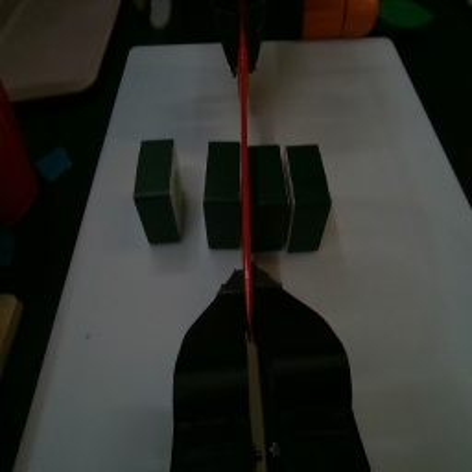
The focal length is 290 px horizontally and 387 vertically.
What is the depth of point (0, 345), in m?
0.15
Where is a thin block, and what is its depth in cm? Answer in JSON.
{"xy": [308, 200], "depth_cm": 14.4}
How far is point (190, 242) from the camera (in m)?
0.18
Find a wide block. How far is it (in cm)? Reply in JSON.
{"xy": [268, 196], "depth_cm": 14.5}
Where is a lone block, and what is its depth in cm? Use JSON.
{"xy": [159, 194], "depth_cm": 14.8}
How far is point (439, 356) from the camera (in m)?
0.14
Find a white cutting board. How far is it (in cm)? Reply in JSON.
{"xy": [111, 277], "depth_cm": 16.8}
